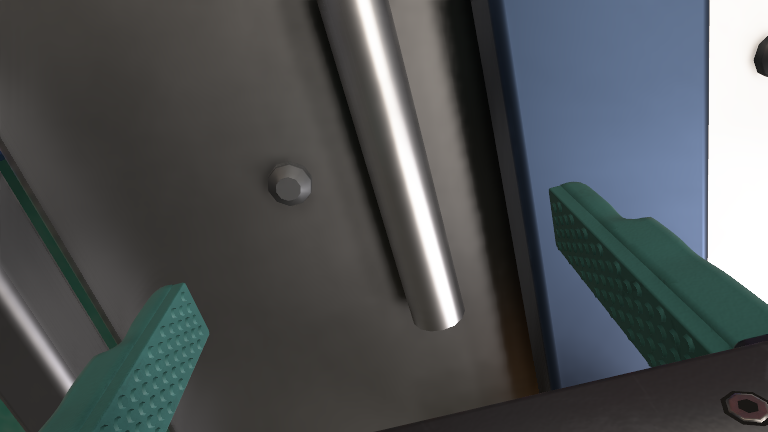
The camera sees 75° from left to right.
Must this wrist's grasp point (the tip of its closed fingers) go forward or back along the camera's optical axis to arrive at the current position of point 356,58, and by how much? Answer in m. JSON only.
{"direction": "forward", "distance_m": 0.045}

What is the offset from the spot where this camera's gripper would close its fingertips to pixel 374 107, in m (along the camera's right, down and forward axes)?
(0.000, -0.059, 0.053)

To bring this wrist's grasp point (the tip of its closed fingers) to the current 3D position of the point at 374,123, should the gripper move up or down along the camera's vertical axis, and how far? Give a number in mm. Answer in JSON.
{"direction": "up", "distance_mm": 53}

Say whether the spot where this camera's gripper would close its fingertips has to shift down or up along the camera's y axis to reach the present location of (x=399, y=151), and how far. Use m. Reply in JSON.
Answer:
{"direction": "up", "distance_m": 0.042}

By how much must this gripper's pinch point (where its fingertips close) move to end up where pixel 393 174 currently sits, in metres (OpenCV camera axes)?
(0.008, -0.032, 0.065)

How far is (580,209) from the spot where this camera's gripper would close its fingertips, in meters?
0.06

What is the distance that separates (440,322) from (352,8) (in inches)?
5.89

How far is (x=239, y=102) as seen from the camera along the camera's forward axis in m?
0.23

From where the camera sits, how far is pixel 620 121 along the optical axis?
19.9 centimetres

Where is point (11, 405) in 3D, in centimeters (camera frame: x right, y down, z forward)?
(-18.1, 9.2, 24.3)

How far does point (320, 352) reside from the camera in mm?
288

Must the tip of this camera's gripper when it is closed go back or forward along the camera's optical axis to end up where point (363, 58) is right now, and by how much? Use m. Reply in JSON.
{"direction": "forward", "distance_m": 0.045}

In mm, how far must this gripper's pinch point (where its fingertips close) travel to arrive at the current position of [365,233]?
107

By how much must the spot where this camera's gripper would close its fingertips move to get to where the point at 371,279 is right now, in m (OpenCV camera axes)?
(-0.003, 0.020, 0.118)

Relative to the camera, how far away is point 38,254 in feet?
0.79

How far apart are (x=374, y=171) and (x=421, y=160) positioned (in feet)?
0.07

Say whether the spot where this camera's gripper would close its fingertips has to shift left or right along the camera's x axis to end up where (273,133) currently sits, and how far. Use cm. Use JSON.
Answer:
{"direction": "left", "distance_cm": 4.8}

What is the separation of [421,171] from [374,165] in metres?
0.02

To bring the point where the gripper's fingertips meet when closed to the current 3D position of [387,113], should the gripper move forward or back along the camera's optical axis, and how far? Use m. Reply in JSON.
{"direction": "forward", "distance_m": 0.054}

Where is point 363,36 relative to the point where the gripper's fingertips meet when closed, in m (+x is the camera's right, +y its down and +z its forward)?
(-0.004, -0.084, 0.041)
